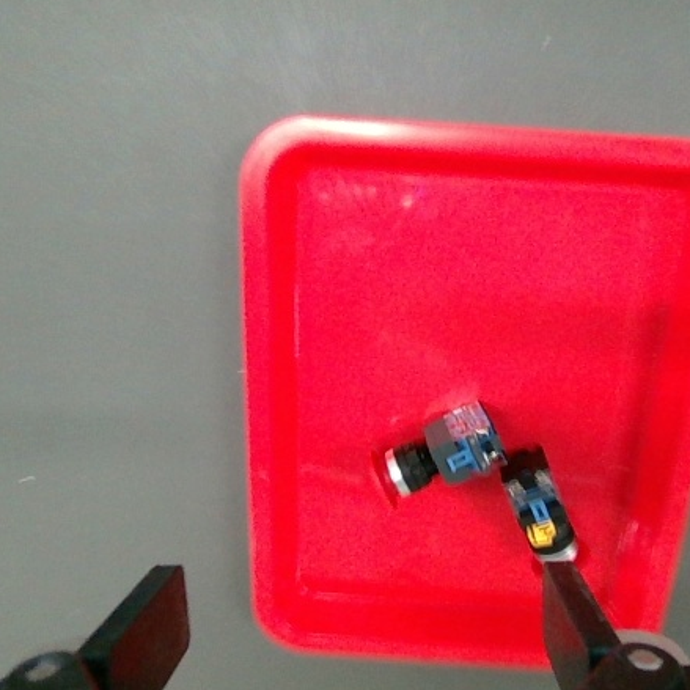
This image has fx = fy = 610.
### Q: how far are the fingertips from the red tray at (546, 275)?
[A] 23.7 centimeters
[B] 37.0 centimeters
A

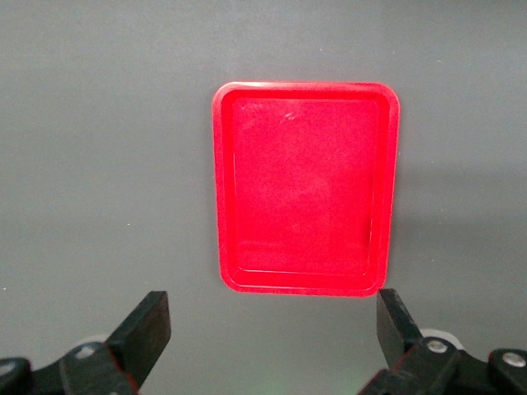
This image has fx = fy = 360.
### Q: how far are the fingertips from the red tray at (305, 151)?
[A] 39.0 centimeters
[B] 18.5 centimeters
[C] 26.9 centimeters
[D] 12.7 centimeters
A

